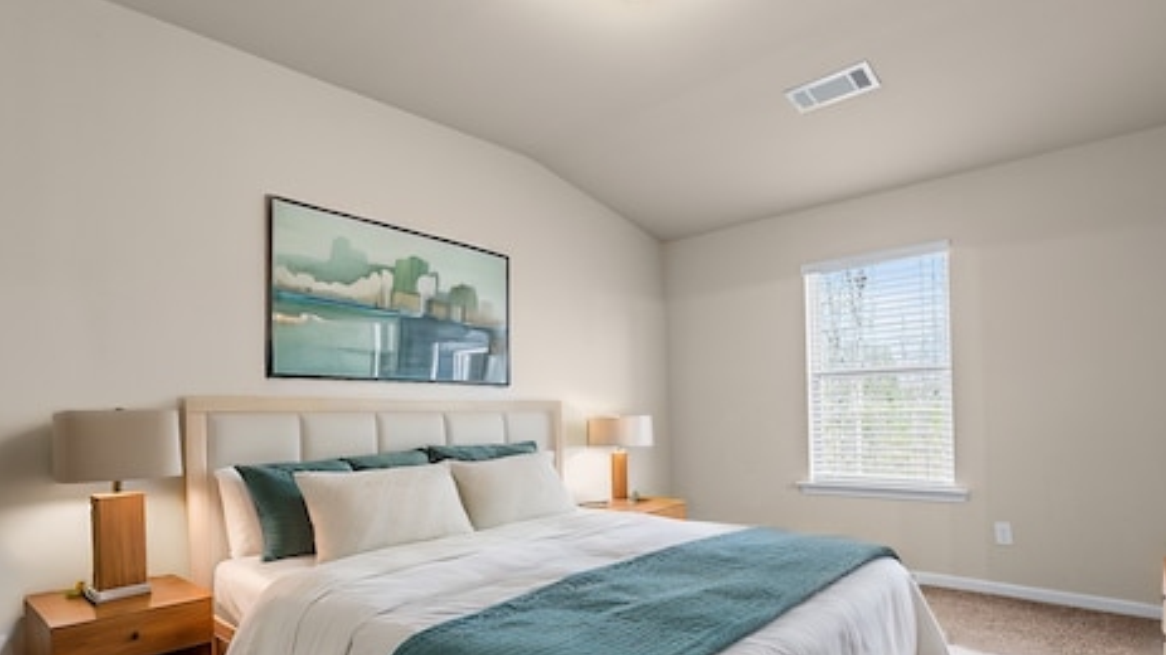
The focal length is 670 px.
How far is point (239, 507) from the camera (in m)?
2.742
